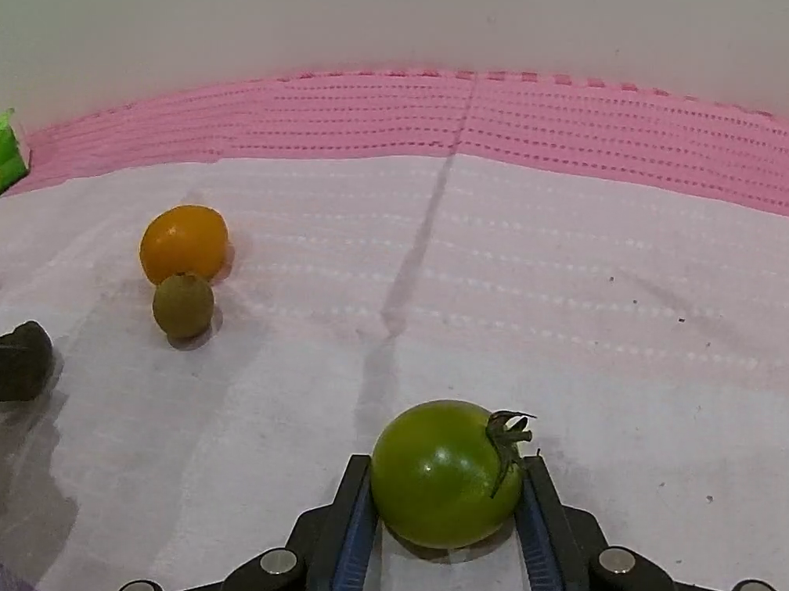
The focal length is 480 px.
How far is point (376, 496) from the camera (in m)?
0.106
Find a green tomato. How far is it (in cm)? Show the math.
Pixel: (443, 474)
Edges: (371, 463), (522, 488)
Apparent size = sqrt((522 - 371)^2 + (488 - 463)^2) = 153 px
Real size ≈ 3.4 cm
Depth = focal length * real size / apparent size = 480 * 3.4 / 153 = 10.7 cm
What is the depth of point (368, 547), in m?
0.102
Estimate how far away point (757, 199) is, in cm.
22.7
